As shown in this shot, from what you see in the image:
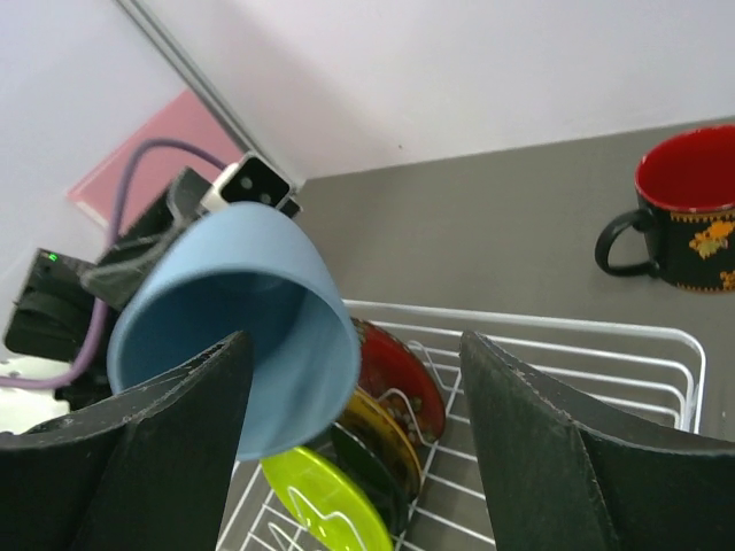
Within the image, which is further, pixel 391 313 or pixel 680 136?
pixel 391 313

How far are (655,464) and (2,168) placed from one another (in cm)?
86.1

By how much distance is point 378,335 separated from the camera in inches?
16.01

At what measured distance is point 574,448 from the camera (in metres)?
0.071

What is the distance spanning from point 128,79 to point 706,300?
2.971ft

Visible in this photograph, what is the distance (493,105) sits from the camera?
0.654 metres

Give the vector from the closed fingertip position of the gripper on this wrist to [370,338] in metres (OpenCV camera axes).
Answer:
(0.006, 0.033, 0.263)

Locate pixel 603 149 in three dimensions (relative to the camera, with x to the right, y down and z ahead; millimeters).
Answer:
(313, -172, 592)

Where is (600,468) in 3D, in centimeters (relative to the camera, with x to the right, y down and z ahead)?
(3.3, 2.7, 6.4)

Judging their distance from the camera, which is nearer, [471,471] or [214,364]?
[214,364]

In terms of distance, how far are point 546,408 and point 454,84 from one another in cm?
65.7

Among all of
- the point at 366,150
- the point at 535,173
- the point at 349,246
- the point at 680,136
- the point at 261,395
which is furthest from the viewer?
the point at 366,150

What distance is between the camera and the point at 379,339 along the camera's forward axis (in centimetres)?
40.6

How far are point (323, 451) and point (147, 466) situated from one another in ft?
1.099

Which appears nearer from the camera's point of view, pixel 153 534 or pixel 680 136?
pixel 153 534

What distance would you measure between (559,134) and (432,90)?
0.199 meters

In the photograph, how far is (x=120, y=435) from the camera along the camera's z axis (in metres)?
0.069

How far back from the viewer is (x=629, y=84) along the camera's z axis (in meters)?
0.549

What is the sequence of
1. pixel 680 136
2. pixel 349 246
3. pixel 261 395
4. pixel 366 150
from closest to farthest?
pixel 261 395 < pixel 680 136 < pixel 349 246 < pixel 366 150

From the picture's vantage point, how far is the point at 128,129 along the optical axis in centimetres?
79.0

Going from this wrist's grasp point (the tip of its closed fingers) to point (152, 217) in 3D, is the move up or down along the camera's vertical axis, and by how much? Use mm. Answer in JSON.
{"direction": "up", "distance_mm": 57}

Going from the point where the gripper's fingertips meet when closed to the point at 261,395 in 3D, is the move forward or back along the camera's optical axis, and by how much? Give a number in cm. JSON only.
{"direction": "forward", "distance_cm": 3.4}

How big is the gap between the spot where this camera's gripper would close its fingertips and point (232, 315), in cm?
8.5

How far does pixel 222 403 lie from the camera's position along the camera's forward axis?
0.116m

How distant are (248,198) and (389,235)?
0.407 metres

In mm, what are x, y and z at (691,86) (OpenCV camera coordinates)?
(379, -226, 520)

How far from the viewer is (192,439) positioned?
0.316ft
